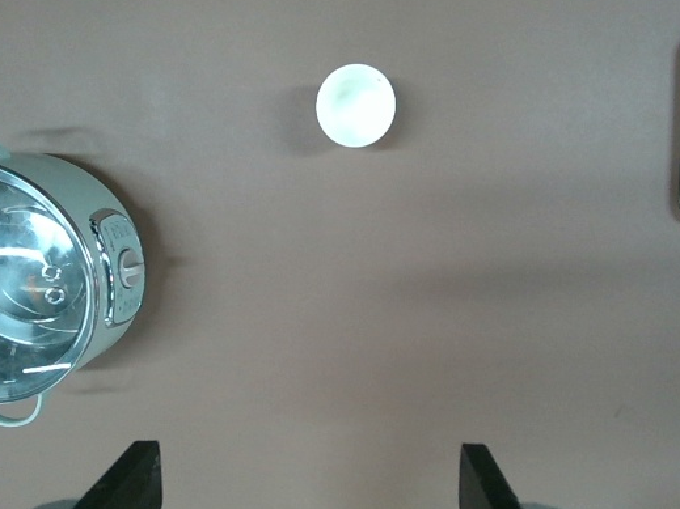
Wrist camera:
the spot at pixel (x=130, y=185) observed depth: 23 inches
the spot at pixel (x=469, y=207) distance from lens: 24 inches
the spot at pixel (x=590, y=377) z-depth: 25 inches
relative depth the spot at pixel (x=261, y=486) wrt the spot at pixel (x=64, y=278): 6 inches
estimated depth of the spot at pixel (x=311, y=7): 22 inches
